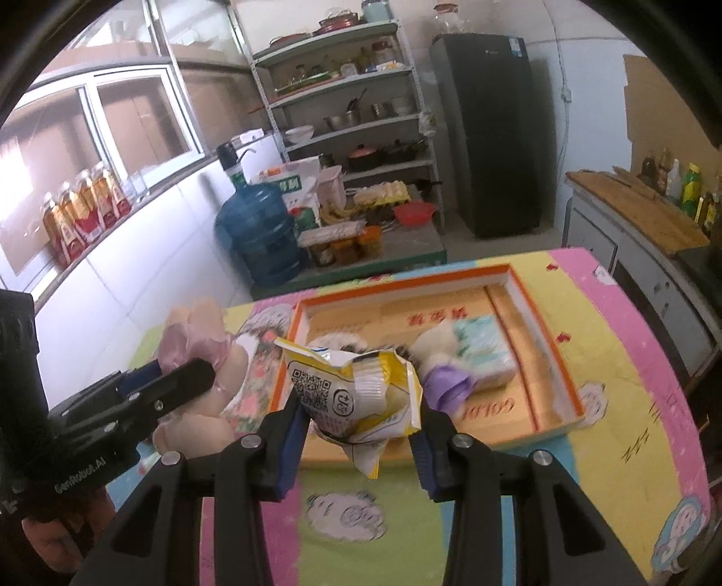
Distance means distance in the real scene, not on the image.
**Quick check: how far is the point at (322, 516) from the point at (309, 150)?**
Approximately 218.8 cm

**How distant is the point at (144, 277) from the point at (289, 121)?**
Approximately 180.9 cm

**Need depth of the point at (351, 232) from the camera.**
Approximately 97.0 cm

**I want to know how far the point at (446, 357) is from the point at (351, 232).**
Approximately 81.2 cm

**is the point at (144, 277) more distant from the lens than the point at (446, 357)
Reply YES or NO.**
YES

**Which one's nearer, the point at (309, 150) or the point at (291, 496)?**
The point at (291, 496)

**What's the depth of the point at (289, 121) in this frame?**
Approximately 171.8 cm

**Depth to the point at (322, 516), please.**
Approximately 20.1 cm

